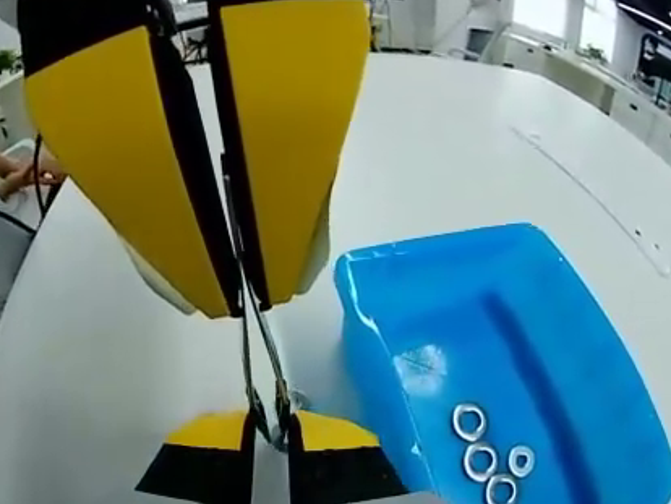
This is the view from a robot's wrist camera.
Depth of the washer @ [299, 397] from the viewer? Give it in millimetres. Answer: 147 mm.
Let me know the depth of the spot at [500, 266]. Give it in millimetres. Answer: 178 mm.
Which object lies further away from the lens, the spot at [504, 268] or the spot at [362, 462]? Answer: The spot at [504, 268].
Estimate depth: the spot at [60, 370]. Give it in millimetres. Answer: 136 mm.
Which one's nearer, the spot at [406, 151] or the spot at [307, 193]? Answer: The spot at [307, 193].
Let me know the depth of the spot at [64, 193]. Give it in millimetres. Answer: 263 mm.
